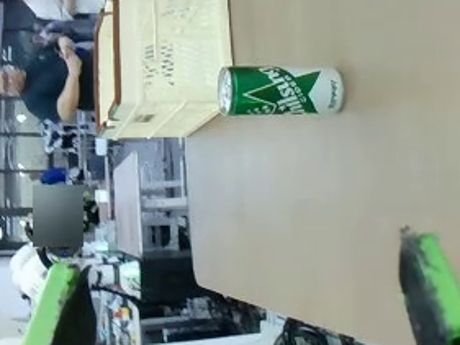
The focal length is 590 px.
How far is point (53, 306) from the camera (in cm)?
12.0
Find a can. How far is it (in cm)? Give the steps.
Location: (249, 89)
Edge pixels: (280, 67), (280, 113)
Apparent size = 113 - 67 = 46 px
Physical size ≈ 4.9 cm
Depth = focal length × physical size / apparent size = 590 × 4.9 / 46 = 62.8 cm
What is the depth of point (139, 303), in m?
3.129
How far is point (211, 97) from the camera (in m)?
1.001
